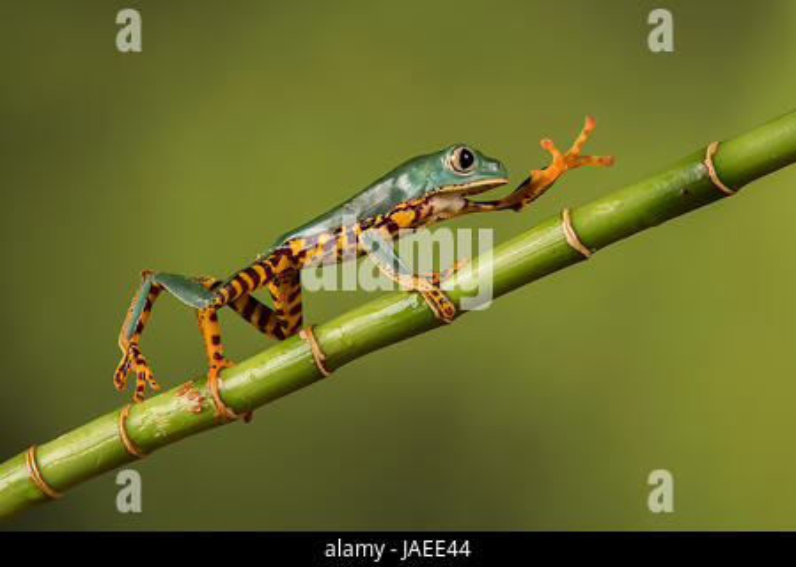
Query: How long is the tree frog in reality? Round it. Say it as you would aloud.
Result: eleven centimetres
